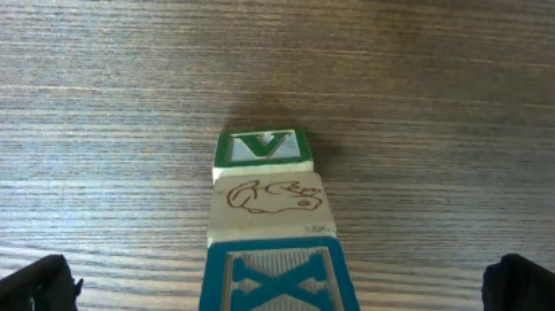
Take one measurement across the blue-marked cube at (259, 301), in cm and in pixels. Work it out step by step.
Actual span ≈ 2.9 cm
Opposite edges: (200, 301), (357, 301)
Apparent span = 357 - 200 = 157 px
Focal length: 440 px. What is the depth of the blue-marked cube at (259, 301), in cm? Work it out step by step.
Depth = focal length × actual span / apparent span = 440 × 2.9 / 157 = 8.1 cm
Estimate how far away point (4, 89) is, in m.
0.14
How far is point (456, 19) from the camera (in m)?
0.15
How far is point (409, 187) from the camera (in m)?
0.17
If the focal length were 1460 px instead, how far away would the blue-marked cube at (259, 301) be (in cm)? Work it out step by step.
Depth = focal length × actual span / apparent span = 1460 × 2.9 / 157 = 27.0 cm
